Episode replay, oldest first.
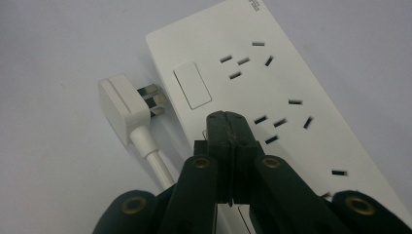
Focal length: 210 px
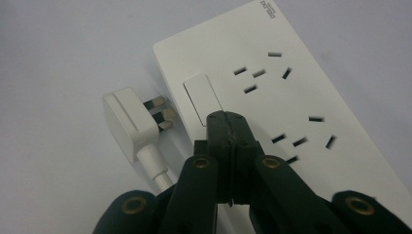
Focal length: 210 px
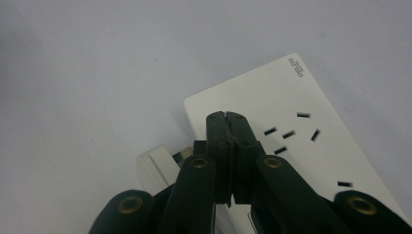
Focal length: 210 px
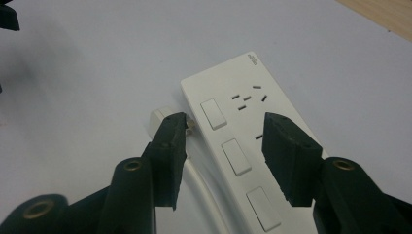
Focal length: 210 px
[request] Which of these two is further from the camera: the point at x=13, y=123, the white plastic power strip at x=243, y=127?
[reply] The point at x=13, y=123
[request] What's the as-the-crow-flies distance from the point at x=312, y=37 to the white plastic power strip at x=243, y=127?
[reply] 15.5 centimeters
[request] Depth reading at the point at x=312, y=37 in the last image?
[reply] 25.0 centimeters
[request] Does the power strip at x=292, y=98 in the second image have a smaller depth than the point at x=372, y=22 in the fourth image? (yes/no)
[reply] Yes
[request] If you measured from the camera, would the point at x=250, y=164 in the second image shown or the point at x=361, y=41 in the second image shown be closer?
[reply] The point at x=250, y=164 in the second image shown
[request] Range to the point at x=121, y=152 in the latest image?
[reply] 21.0 centimeters
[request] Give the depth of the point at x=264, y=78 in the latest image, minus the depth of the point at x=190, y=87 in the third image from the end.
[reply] 8.3 centimeters
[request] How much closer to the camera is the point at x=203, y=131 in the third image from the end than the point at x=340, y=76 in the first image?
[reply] 3.7 centimeters
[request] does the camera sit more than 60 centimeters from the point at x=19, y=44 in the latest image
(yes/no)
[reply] No
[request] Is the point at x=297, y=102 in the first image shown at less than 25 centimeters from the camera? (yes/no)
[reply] Yes
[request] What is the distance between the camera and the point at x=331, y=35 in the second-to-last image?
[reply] 17.0 centimeters
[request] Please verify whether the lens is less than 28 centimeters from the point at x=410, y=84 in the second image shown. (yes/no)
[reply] Yes
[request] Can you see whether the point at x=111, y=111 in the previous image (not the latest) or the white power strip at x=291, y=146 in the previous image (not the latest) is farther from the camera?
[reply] The point at x=111, y=111 in the previous image (not the latest)
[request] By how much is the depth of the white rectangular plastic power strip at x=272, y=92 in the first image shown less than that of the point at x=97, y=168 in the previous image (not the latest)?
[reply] 2.8 centimeters
